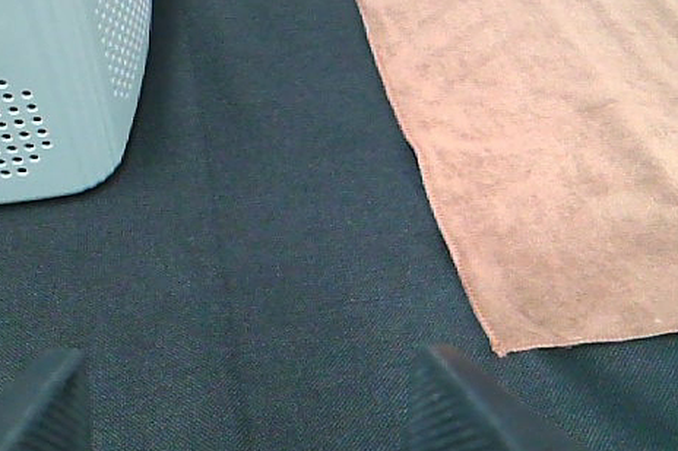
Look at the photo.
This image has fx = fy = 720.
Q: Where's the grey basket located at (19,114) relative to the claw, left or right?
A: Left.
